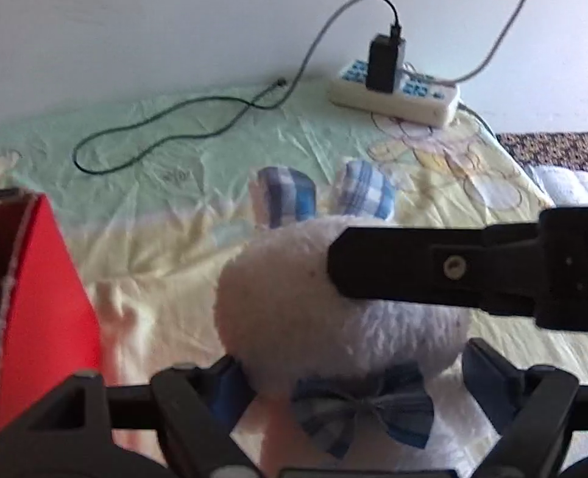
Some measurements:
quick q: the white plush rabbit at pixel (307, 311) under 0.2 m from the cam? yes
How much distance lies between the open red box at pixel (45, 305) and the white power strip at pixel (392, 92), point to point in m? 0.457 m
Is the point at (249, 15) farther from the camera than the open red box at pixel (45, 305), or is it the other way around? the point at (249, 15)
